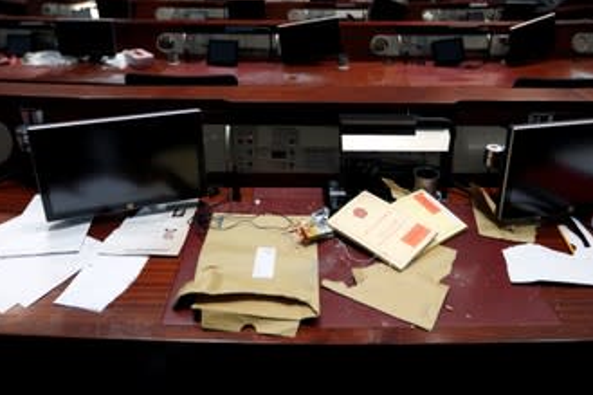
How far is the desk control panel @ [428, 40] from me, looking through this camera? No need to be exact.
3.6 m.
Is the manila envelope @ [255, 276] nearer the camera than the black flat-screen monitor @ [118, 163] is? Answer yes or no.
Yes.
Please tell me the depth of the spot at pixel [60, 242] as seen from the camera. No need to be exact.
1.5 m.
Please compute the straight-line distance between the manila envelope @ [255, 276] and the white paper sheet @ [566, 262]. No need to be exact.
0.8 m.
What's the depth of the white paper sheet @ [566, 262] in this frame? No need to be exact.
1.5 m.
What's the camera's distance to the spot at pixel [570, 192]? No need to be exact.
1.6 m.
